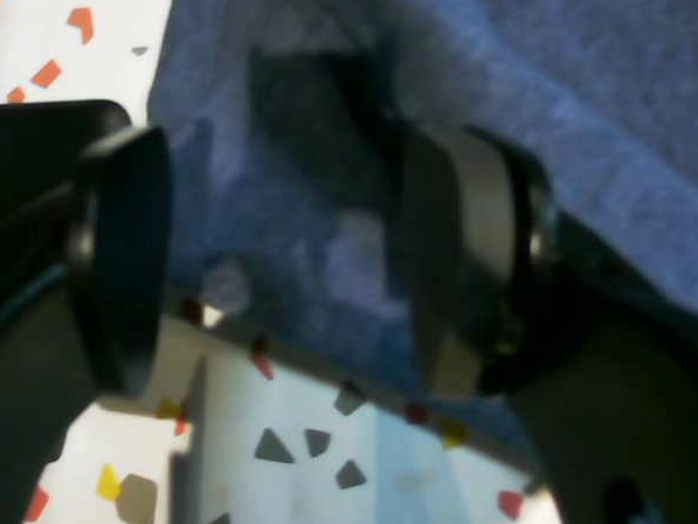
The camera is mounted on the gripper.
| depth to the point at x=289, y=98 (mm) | 160 |
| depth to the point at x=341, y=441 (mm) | 156 |
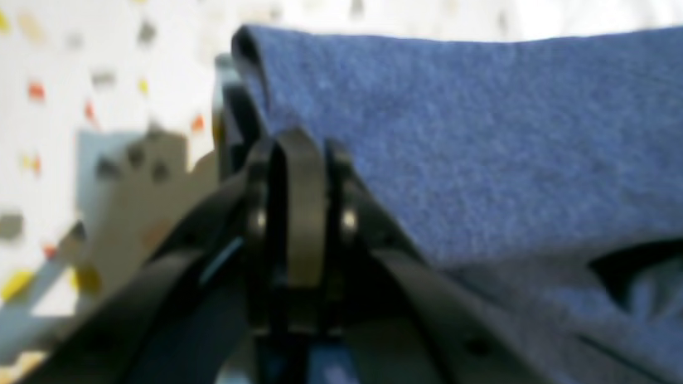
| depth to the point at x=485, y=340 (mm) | 68 |
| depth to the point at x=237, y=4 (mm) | 179 |
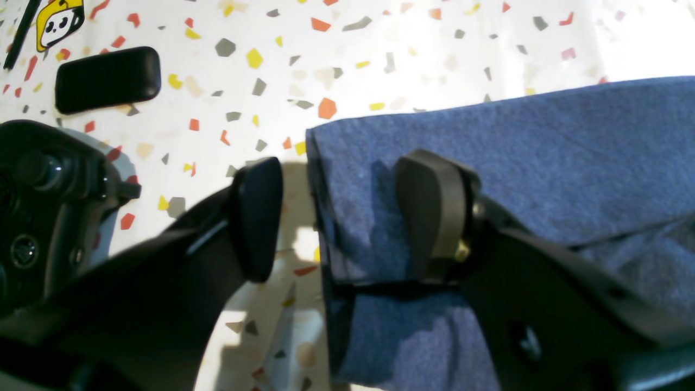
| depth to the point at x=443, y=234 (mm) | 78 |
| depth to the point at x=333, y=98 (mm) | 183 |
